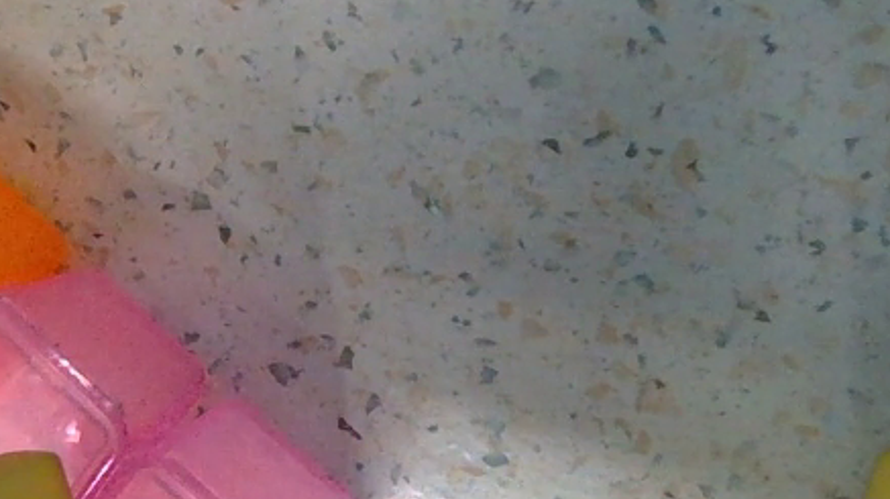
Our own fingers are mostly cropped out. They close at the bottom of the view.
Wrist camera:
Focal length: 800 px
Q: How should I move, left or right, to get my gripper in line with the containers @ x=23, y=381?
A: Easy: left.
